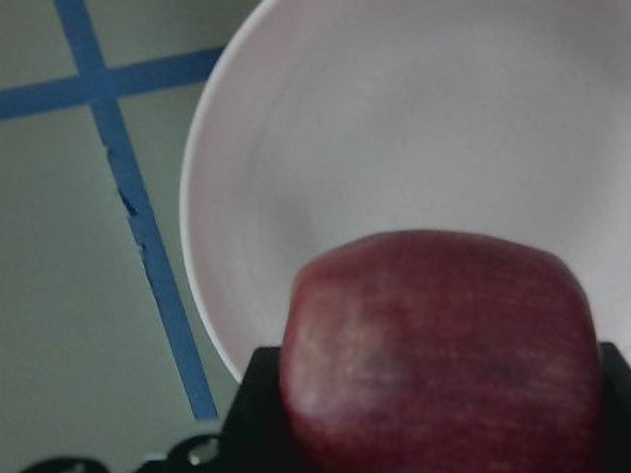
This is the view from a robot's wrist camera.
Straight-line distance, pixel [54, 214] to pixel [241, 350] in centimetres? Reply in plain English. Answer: Looks like 8.4 centimetres.
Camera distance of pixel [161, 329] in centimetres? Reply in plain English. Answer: Its depth is about 26.8 centimetres.
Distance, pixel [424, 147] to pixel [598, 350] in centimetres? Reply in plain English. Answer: It comes to 10.7 centimetres.
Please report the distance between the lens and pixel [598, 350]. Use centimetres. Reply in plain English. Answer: 13.0 centimetres, roughly.
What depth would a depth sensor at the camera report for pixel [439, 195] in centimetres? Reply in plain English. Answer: Depth: 22.8 centimetres.
